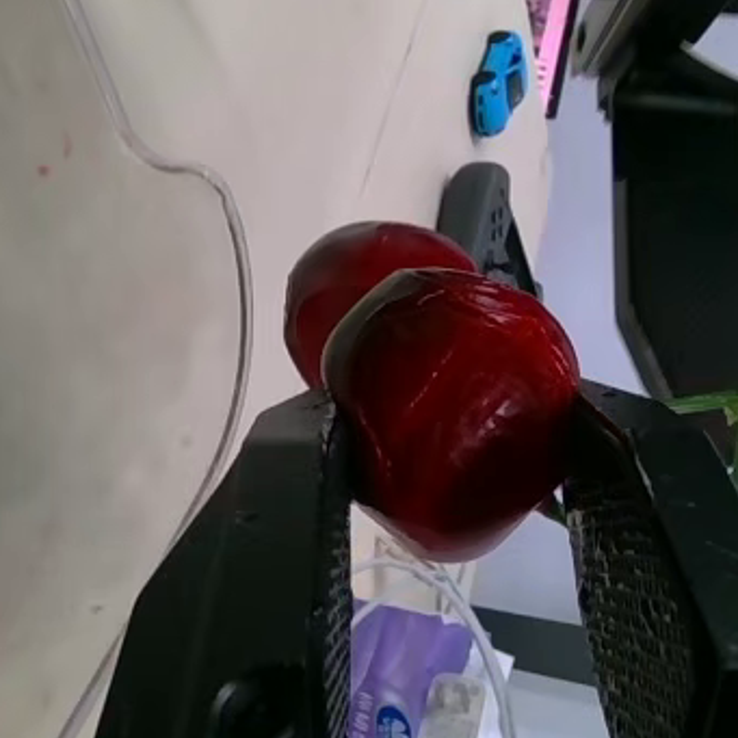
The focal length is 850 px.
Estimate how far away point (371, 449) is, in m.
0.087
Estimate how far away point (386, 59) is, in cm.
43.1
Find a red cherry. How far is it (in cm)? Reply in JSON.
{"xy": [453, 375], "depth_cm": 8.5}
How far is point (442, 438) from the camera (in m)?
0.084
